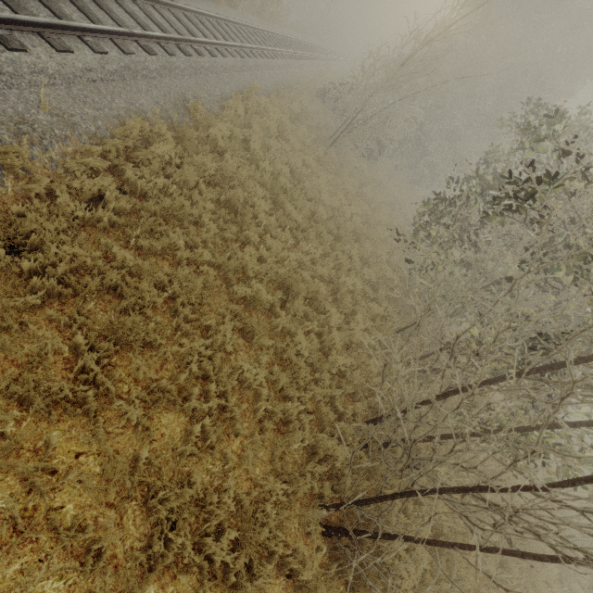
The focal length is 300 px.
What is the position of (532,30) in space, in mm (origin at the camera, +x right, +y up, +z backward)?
(15770, 17814, -19828)

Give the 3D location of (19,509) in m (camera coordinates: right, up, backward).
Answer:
(-2.87, -2.21, -3.08)

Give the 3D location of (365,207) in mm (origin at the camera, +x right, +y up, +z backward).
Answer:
(3470, 4495, -14906)

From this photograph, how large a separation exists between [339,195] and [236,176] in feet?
19.5

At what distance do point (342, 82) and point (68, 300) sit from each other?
23.3 metres

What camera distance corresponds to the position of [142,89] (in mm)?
7340

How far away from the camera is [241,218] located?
760 cm

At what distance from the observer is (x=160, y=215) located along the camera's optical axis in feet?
20.1

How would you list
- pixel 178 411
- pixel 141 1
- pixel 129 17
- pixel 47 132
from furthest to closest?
pixel 141 1
pixel 129 17
pixel 47 132
pixel 178 411

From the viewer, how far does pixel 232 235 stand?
7.20m

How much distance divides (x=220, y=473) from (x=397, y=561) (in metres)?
3.66

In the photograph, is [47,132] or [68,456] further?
[47,132]

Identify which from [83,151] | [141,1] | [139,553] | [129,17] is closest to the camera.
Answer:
[139,553]

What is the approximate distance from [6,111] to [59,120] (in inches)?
28.6

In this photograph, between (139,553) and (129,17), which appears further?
(129,17)

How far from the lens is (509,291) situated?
459 centimetres

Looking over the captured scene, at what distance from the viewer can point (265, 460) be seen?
16.9 ft

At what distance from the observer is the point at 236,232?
25.8ft

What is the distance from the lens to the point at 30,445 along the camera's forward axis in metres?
3.36

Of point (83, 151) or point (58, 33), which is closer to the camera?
point (83, 151)

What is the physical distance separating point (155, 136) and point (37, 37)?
2.40 m

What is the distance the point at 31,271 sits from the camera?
4125 mm

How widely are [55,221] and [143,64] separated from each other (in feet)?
19.0
